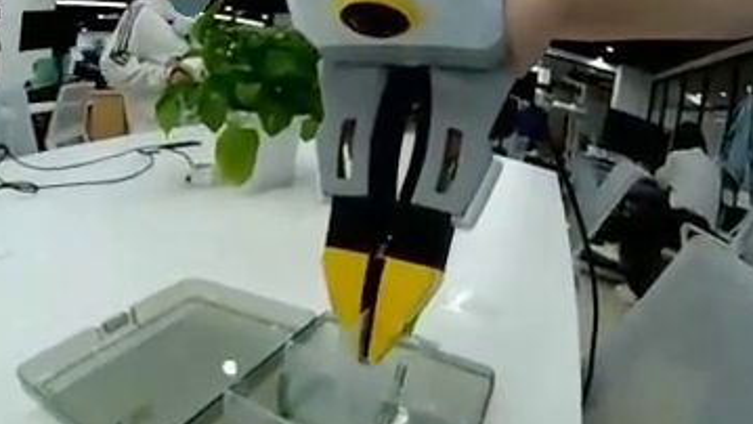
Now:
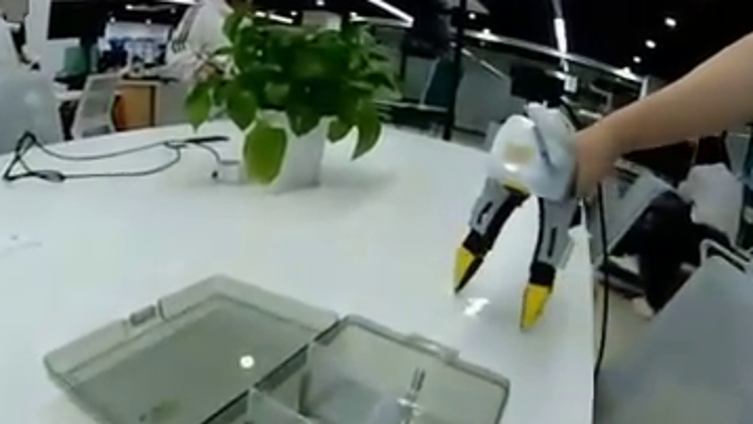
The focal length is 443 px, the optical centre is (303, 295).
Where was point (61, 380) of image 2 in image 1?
[36, 392]
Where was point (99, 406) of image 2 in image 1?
[74, 415]
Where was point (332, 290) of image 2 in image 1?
[308, 288]
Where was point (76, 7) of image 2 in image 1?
[47, 18]
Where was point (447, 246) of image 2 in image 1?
hidden
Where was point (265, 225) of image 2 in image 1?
[239, 227]
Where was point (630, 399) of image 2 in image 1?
[619, 384]
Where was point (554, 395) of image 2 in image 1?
[541, 384]
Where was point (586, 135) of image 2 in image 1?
moved
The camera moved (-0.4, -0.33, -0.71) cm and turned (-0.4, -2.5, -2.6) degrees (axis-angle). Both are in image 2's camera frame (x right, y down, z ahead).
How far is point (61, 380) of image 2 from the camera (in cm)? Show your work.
In image 1: (36, 392)
Lens distortion: too large to triangulate
Depth by eye ≈ 22.1 cm
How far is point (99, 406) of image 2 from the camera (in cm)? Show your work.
In image 1: (74, 415)
Lens distortion: too large to triangulate
Depth by eye ≈ 21.0 cm
